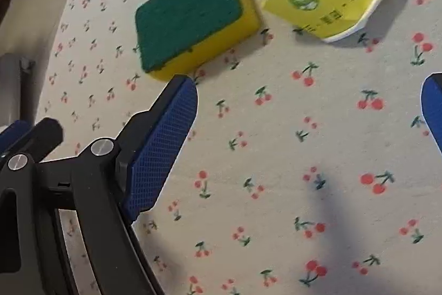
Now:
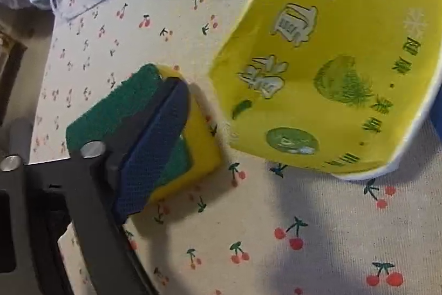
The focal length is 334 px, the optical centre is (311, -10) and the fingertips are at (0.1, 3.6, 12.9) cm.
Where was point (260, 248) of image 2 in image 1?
[280, 89]
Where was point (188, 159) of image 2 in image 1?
[240, 7]
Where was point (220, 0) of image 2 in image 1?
out of view
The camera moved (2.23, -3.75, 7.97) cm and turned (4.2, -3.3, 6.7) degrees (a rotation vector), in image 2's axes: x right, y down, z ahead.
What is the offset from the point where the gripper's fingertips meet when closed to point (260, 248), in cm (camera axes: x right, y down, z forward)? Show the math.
Same point in image 1: (280, 89)
Lens distortion: too large to triangulate
Depth by eye ≈ 11.2 cm
Right of the camera ≈ -2.2 cm
Down from the camera ≈ 11.3 cm
From the fingertips = (right, down, depth) − fingertips = (-2.2, 11.3, 11.2) − (0.1, 3.6, 12.9) = (-2.3, 7.7, -1.7) cm
Between the fingers? no
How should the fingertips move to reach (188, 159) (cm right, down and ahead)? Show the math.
Same point in image 1: (240, 7)
Lens distortion: too large to triangulate
Depth by eye ≈ 12.3 cm
Right of the camera ≈ -5.3 cm
Down from the camera ≈ 7.3 cm
From the fingertips = (right, down, depth) − fingertips = (-5.3, 7.3, 12.3) − (0.1, 3.6, 12.9) = (-5.4, 3.7, -0.6) cm
Between the fingers? no
